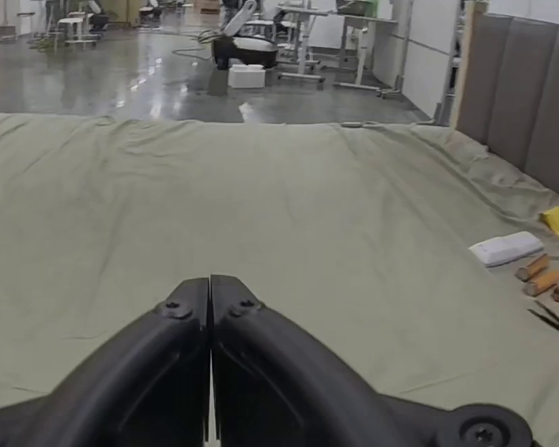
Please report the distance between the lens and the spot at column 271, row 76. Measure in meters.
About 3.602 m.
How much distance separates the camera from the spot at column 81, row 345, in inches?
I'd estimate 13.7 in.
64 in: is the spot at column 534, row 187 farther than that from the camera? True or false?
False.
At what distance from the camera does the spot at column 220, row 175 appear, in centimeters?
Maybe 70.3 cm.
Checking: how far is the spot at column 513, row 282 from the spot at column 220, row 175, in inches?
Straight line: 20.6 in.
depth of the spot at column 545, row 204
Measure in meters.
Roughly 0.678 m from the viewpoint.
